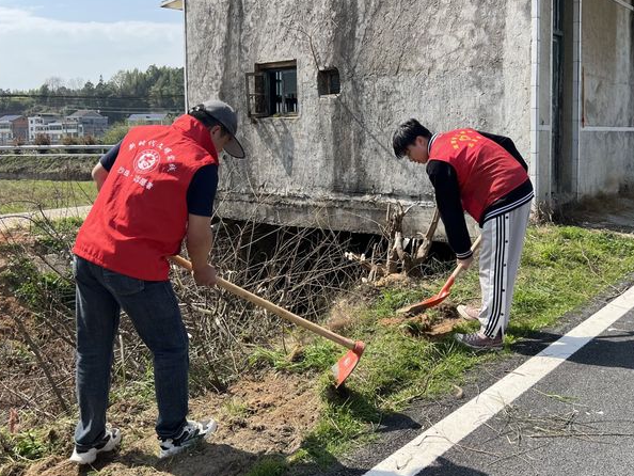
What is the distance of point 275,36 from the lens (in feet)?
38.1

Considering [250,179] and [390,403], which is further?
[250,179]

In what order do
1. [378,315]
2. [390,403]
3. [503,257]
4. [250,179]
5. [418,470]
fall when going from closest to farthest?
1. [418,470]
2. [390,403]
3. [503,257]
4. [378,315]
5. [250,179]

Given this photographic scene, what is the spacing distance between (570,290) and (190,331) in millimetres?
3542

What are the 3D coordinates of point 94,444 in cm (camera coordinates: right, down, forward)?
(-115, 106, 343)

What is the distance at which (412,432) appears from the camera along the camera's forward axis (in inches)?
141

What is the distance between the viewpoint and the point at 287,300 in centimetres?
692

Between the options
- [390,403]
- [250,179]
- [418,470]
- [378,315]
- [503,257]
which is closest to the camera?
[418,470]

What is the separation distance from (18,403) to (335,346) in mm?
2920

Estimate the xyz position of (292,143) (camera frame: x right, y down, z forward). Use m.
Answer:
(-0.41, -1.62, 11.49)

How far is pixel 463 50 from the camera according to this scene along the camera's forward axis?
9422mm

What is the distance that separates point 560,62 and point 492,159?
658cm

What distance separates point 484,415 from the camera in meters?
3.76

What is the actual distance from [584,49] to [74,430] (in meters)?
9.58

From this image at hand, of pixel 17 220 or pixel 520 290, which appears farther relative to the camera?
pixel 17 220

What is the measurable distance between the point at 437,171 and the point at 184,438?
2432 mm

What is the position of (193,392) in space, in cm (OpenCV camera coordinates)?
(-83, 104, 450)

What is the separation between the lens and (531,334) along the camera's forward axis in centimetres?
516

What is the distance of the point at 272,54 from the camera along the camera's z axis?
11699mm

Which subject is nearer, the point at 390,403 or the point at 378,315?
the point at 390,403

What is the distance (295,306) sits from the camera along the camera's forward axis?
7.68 metres

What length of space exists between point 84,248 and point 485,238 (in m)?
2.77

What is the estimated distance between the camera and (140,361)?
562 cm
